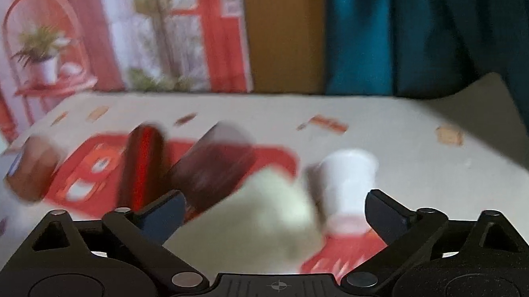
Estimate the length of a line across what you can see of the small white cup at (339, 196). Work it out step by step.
Physical size ≈ 8.6 cm
Edge pixels: (334, 235), (347, 149)
Size in the image = √((347 - 334)² + (235 - 149)²) = 87 px
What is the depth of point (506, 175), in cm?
30.4
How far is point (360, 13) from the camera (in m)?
0.42
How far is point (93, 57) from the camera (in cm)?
76.4
